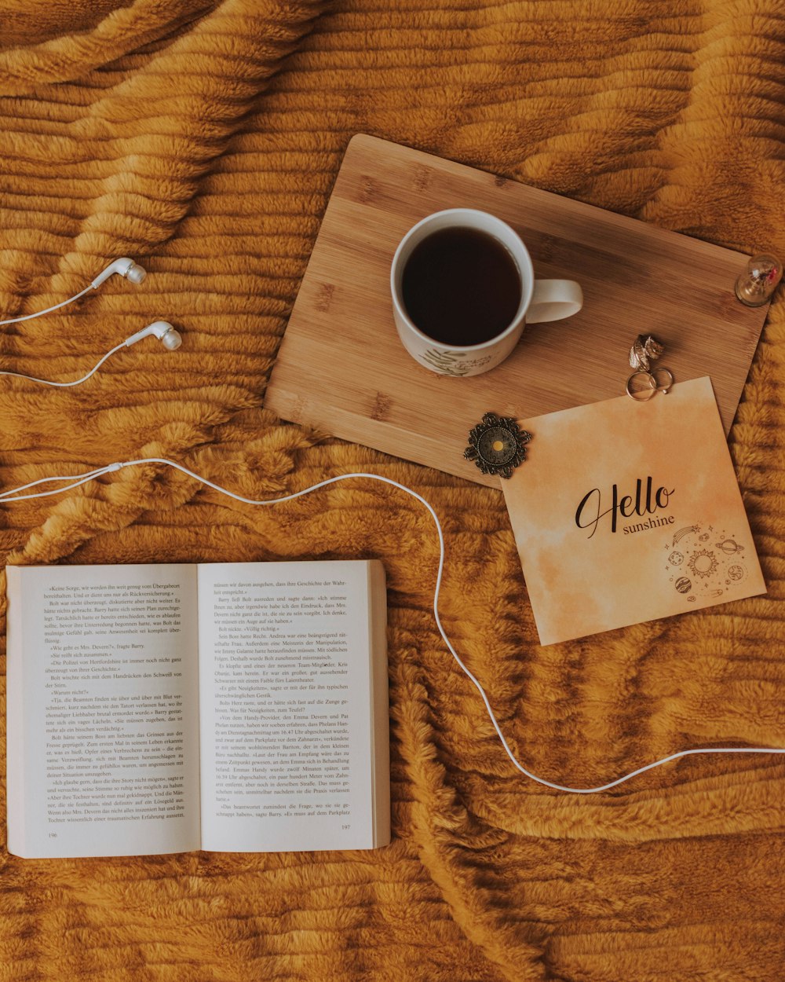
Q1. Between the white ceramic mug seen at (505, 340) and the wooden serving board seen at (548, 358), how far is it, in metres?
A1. 0.081 metres

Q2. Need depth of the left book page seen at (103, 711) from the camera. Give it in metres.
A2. 0.825 metres

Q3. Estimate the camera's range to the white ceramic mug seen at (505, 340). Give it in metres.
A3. 0.755 metres

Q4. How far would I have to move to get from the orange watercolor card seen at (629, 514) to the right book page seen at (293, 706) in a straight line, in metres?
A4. 0.265 metres

